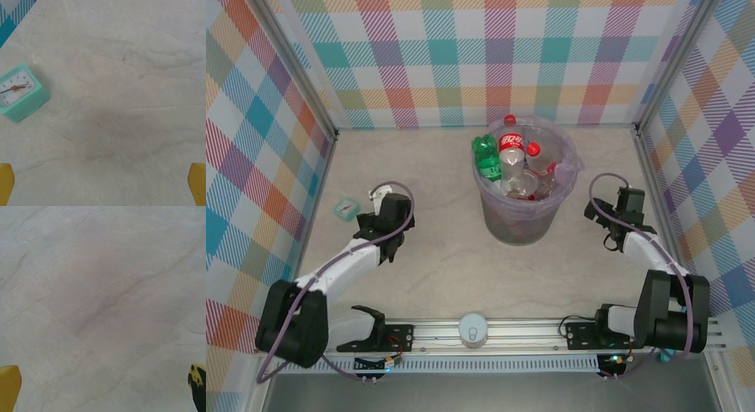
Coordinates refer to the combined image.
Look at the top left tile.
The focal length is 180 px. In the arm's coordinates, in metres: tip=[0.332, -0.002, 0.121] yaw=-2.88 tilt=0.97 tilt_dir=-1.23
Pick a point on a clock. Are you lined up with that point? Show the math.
Clock: at (18, 92)
Where the gripper would land if it went straight down: (112, 188)
Error right in the image ≈ -0.116 m
Error up in the image ≈ 0.113 m
Image right, in the arm's axes = (cos(yaw), sin(yaw)) = (cos(-2.88), sin(-2.88)) = (-0.966, -0.259)
Image up, in the arm's axes = (-sin(yaw), cos(yaw)) = (0.259, -0.966)
Move = error right * image right + error up * image up = -0.116 * (-0.966, -0.259) + 0.113 * (0.259, -0.966) = (0.141, -0.079) m
Target = tip + move = (0.332, -0.002) + (0.141, -0.079) = (0.473, -0.081) m
Length of the move = sqrt(0.141^2 + (-0.079)^2) = 0.162 m
Lined up (within 0.02 m)? 0.162 >= 0.02, so no
